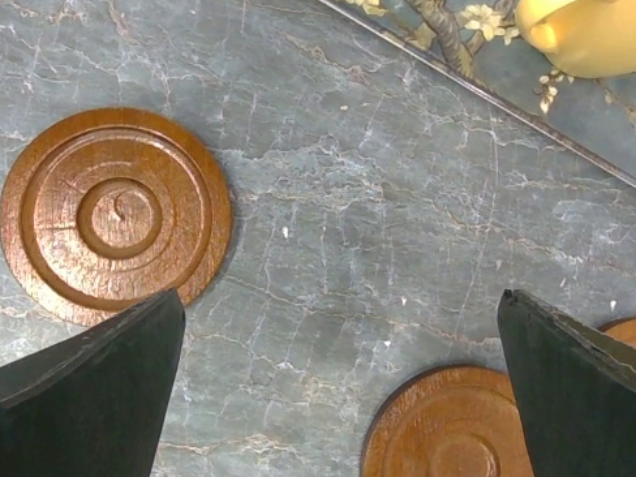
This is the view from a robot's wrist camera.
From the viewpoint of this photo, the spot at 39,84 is 0.29 meters away.
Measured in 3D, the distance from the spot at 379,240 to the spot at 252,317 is 0.08 meters.
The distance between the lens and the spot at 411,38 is 0.31 meters.
